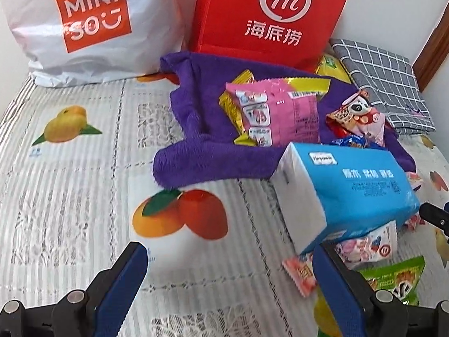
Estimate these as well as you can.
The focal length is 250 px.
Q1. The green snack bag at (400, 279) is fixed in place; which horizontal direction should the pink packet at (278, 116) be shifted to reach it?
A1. right

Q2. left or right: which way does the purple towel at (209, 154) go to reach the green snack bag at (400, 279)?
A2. right

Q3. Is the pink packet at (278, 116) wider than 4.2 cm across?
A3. Yes

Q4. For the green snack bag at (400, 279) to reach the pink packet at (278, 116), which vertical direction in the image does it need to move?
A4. up

